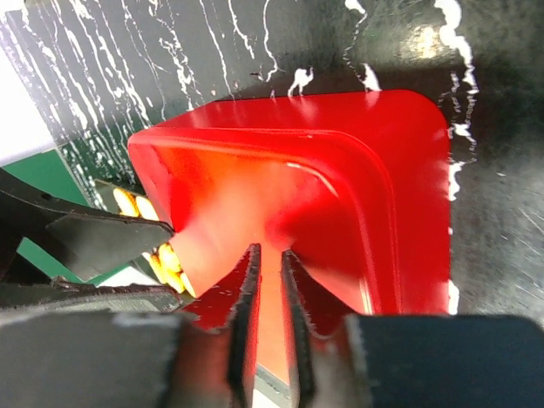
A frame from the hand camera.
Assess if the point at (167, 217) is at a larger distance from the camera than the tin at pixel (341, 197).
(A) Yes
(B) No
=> (A)
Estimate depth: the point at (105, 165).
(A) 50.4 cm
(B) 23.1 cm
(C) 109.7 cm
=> (A)
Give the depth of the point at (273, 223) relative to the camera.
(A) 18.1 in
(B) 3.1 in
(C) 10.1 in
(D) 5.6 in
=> (D)
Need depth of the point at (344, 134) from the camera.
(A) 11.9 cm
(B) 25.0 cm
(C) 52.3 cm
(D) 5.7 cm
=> (A)
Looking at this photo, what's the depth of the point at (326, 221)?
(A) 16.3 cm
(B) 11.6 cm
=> (B)
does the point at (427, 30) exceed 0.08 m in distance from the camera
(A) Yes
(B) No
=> (A)
